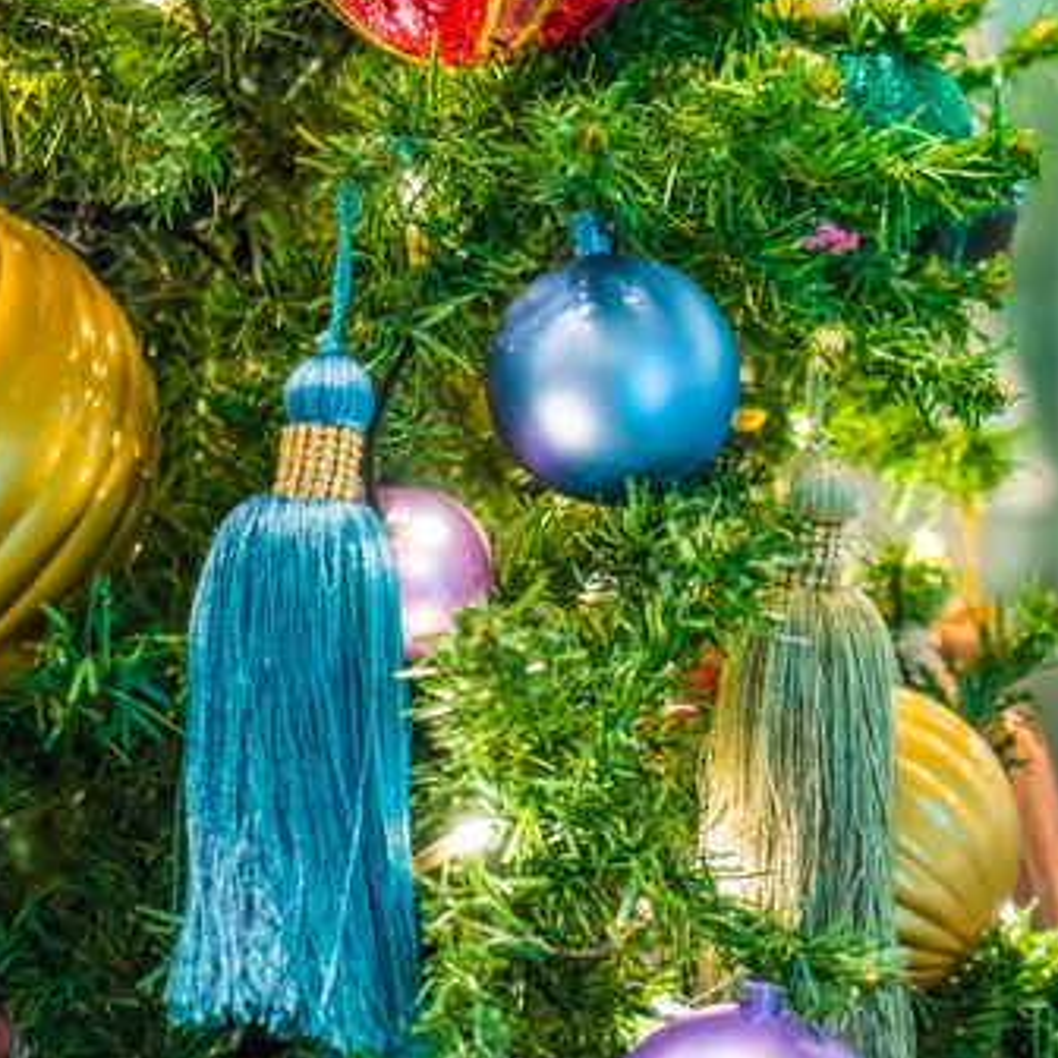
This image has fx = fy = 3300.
the blue bauble seen at (612, 376) camera range: 0.795 m
the teal tassel seen at (300, 744) or the gold ribbed ornament seen at (949, 836) farther away: the gold ribbed ornament
the beige tassel seen at (813, 757) depth (from camera): 0.875 m
straight-line distance the beige tassel seen at (813, 757) to the teal tassel seen at (300, 744): 0.162 m
the spot at pixel (360, 168) z distance from camera: 0.820 m
sensor-to-spot at pixel (262, 773) distance: 0.774 m
